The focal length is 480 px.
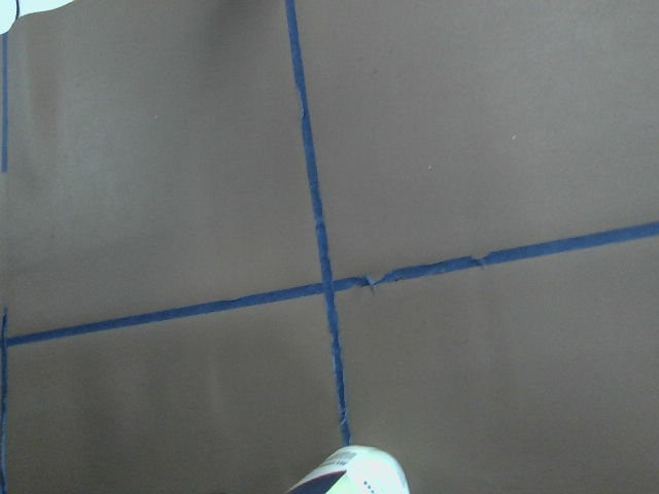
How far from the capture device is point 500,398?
0.365 metres

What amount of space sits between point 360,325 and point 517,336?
0.411 feet

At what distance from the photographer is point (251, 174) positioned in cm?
46.7

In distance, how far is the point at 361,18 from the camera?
45.0cm

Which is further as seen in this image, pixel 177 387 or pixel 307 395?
pixel 177 387

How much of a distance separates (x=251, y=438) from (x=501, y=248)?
27.4 cm

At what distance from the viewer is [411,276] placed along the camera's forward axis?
15.78 inches

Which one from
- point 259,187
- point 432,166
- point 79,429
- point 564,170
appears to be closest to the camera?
point 564,170

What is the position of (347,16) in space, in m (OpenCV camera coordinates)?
(0.016, -0.219, 0.455)

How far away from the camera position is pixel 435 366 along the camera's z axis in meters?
0.384

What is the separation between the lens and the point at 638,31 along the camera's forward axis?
0.368m

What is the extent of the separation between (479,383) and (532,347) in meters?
0.049

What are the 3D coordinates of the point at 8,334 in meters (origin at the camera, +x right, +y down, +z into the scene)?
(-0.371, 0.103, 0.546)

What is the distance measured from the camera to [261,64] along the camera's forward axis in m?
0.480

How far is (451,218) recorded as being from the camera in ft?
1.301

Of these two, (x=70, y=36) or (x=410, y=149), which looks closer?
(x=410, y=149)

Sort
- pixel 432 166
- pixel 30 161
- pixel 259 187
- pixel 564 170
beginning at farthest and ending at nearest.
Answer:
pixel 30 161
pixel 259 187
pixel 432 166
pixel 564 170

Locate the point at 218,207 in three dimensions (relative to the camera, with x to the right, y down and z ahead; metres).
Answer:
(-0.112, -0.038, 0.474)

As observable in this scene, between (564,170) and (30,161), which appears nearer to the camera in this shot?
(564,170)

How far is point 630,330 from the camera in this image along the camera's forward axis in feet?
1.126

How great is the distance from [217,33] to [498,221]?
0.349 metres

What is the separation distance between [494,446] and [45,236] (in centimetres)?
51.6

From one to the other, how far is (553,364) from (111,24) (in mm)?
586
